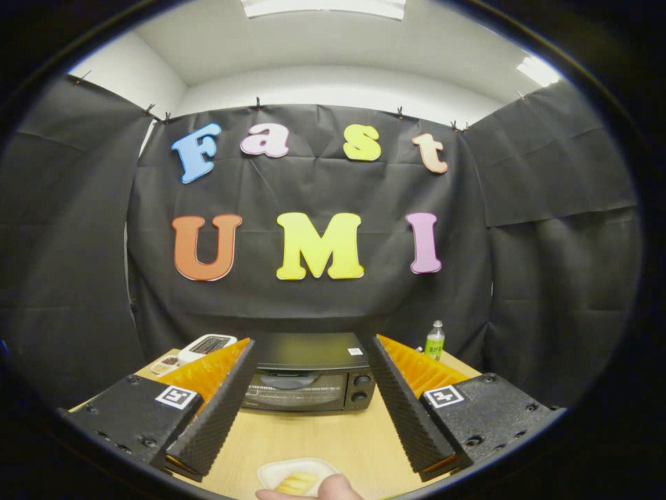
camera range to the closed toaster oven near (308, 375): 390 mm
camera range to the scale near (205, 346): 506 mm
camera range to the bottle near (434, 340): 582 mm
camera range to the spot at (243, 146): 886 mm
camera range to the spot at (329, 296): 843 mm
camera range to the spot at (177, 292): 747 mm
